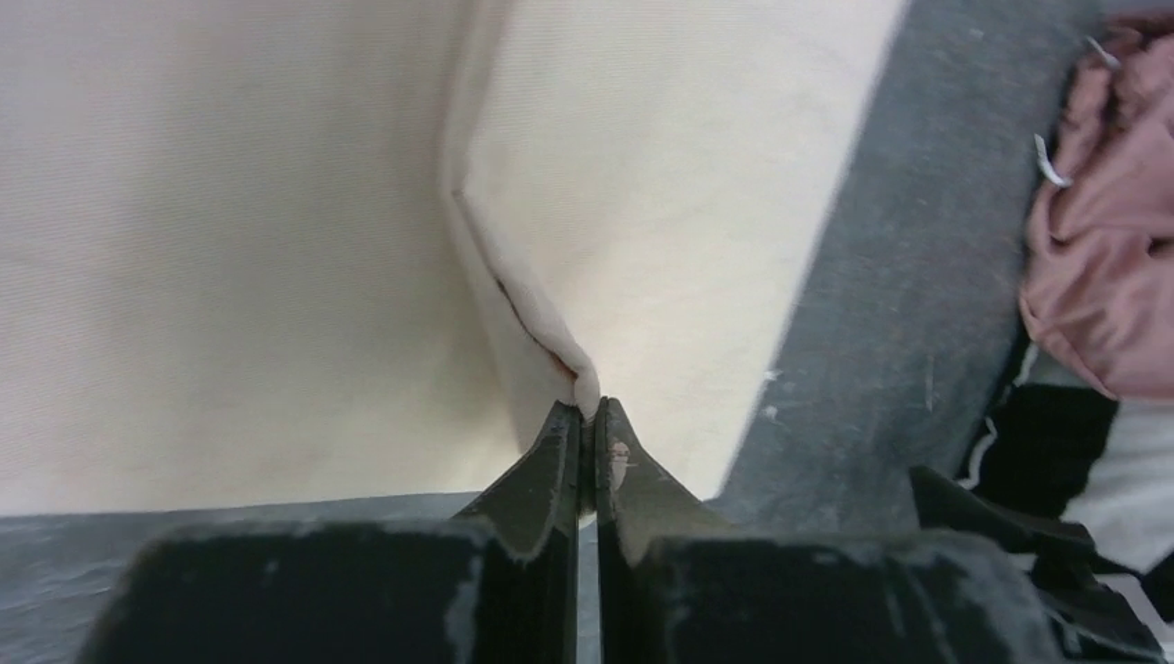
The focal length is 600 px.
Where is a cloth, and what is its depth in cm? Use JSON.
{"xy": [1098, 282], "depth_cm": 51.5}
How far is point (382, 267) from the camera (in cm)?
16.5
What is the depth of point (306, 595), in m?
0.03
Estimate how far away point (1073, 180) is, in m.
0.47
